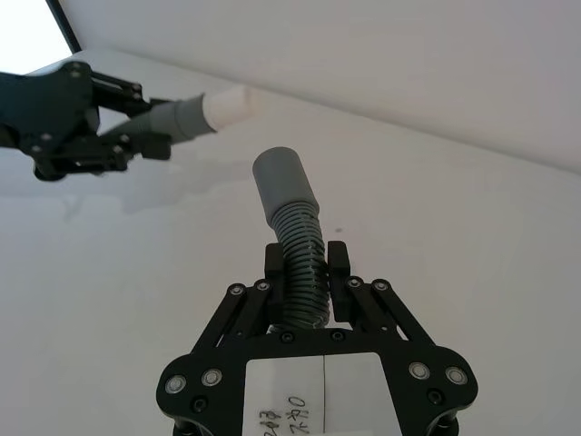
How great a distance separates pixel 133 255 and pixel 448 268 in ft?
0.87

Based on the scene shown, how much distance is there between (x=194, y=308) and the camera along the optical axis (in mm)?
271

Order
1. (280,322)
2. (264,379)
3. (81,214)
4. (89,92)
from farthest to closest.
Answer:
(81,214)
(89,92)
(280,322)
(264,379)

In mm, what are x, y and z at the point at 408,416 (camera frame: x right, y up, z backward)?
(31, -53, -95)

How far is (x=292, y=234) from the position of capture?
17.1 centimetres

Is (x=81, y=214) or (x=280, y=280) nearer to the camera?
(x=280, y=280)

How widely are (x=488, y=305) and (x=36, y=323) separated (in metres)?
0.35

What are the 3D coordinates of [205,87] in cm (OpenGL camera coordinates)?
(-13.5, 20.3, -55.2)

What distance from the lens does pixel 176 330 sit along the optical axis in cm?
26.2

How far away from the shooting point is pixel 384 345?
11.6 cm

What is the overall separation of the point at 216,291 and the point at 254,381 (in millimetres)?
183

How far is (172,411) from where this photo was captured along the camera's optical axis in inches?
3.80

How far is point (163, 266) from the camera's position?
304 mm

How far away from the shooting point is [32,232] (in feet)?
1.14

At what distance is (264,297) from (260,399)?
0.175 feet

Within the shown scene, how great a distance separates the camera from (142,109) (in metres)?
0.24

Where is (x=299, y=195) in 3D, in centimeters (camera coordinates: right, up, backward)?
(0.3, 1.1, -18.1)

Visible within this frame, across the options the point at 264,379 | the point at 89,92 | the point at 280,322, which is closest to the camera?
the point at 264,379

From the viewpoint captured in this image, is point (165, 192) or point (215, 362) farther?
point (165, 192)

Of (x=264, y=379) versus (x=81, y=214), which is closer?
(x=264, y=379)

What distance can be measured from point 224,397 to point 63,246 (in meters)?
0.30

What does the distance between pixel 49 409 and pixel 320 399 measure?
236mm

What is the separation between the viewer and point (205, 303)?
0.895 feet
